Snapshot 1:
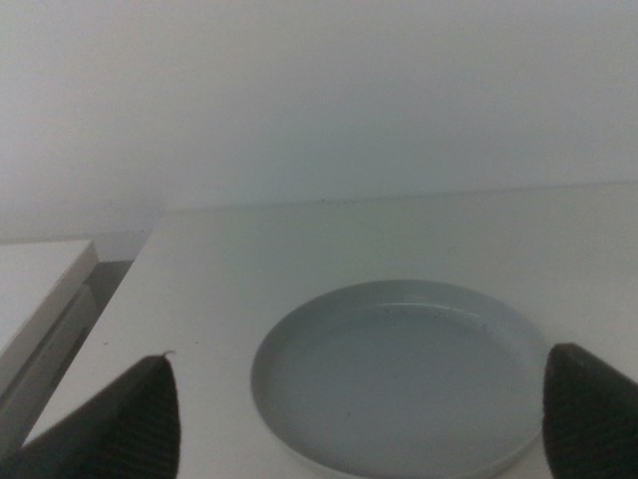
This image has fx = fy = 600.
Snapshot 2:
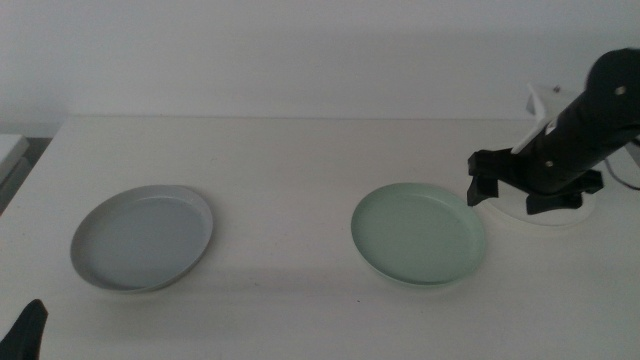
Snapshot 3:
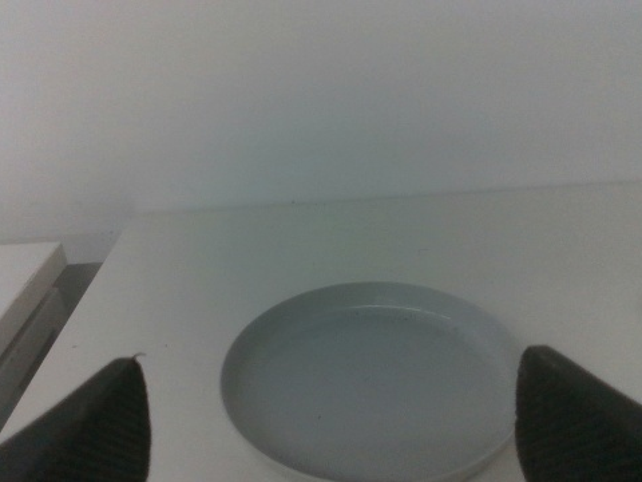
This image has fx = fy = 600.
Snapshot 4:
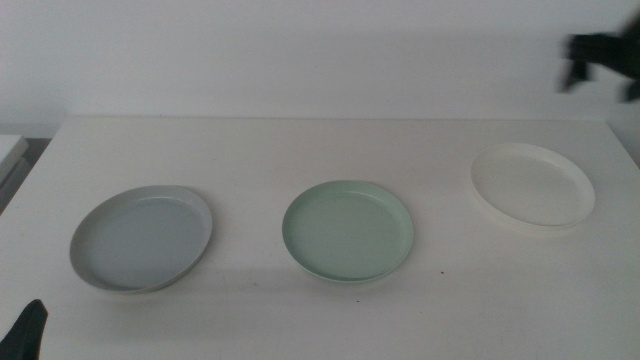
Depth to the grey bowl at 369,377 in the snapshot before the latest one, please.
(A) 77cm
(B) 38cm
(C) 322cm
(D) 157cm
B
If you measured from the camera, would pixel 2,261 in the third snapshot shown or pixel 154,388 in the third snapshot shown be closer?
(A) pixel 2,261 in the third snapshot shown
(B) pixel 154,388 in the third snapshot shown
B
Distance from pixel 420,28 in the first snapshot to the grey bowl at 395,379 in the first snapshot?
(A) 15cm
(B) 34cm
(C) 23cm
B
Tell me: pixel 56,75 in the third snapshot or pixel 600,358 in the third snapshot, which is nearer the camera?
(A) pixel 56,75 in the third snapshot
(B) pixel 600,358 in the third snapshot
B
